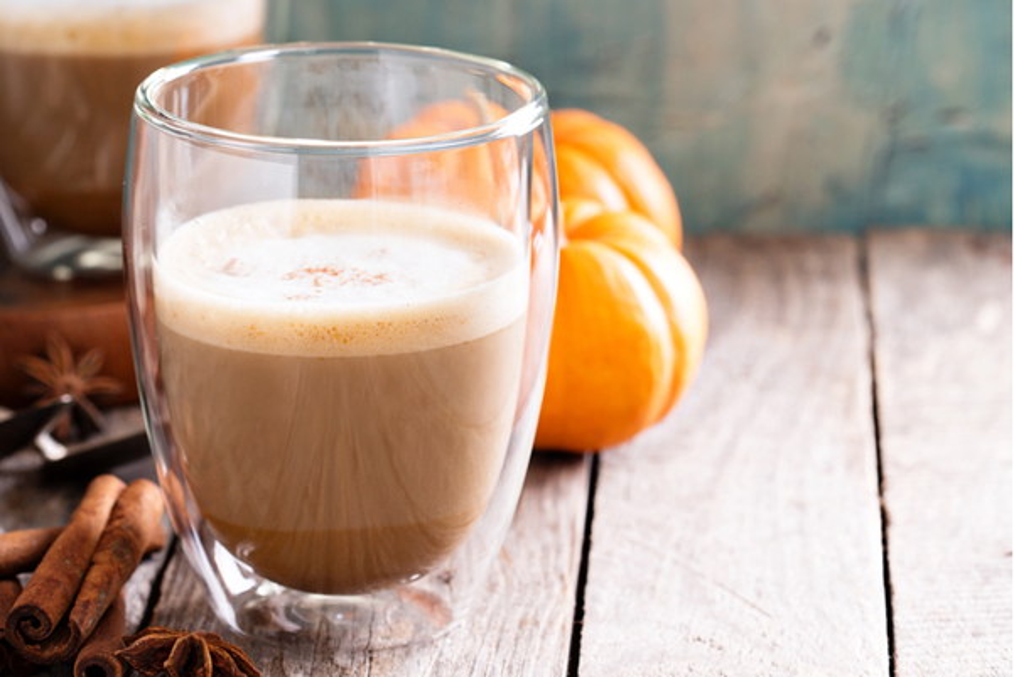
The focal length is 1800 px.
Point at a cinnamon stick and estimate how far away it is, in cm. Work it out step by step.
Location: (118, 552)
Edges: (68, 657), (154, 483)
Apparent span = √((154 - 68)² + (657 - 483)²) = 194 px
Real span ≈ 4.1 cm
Depth = focal length × real span / apparent span = 1800 × 4.1 / 194 = 38.0 cm
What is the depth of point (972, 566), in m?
0.402
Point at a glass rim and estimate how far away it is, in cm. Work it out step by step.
Location: (336, 147)
Edges: (134, 100), (545, 110)
Apparent span = √((545 - 134)² + (110 - 100)²) = 411 px
Real span ≈ 7.8 cm
Depth = focal length × real span / apparent span = 1800 × 7.8 / 411 = 34.2 cm
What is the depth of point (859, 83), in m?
0.588
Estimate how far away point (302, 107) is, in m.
0.390
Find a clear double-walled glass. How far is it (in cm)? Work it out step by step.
Location: (343, 323)
Edges: (338, 44), (343, 642)
Apparent span = √((343 - 338)² + (642 - 44)²) = 598 px
Real span ≈ 11.7 cm
Depth = focal length × real span / apparent span = 1800 × 11.7 / 598 = 35.2 cm
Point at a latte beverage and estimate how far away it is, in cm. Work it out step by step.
Location: (339, 382)
Edges: (329, 203), (353, 591)
Apparent span = √((353 - 329)² + (591 - 203)²) = 389 px
Real span ≈ 7.5 cm
Depth = focal length × real span / apparent span = 1800 × 7.5 / 389 = 34.7 cm
